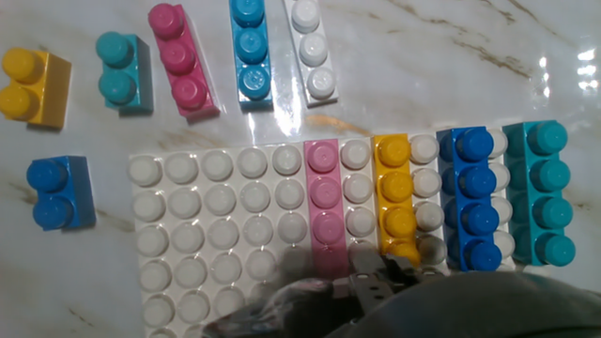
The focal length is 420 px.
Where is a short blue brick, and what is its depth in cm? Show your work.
Location: (57, 174)
Edges: (55, 158), (66, 228)
Size in pixels = sqrt((66 - 55)**2 + (228 - 158)**2) = 71 px
True size ~ 6.1 cm
Distance = focal length * true size / size in pixels = 420 * 6.1 / 71 = 36.1 cm
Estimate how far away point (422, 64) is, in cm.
43.0
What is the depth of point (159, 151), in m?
0.414
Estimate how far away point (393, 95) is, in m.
0.428
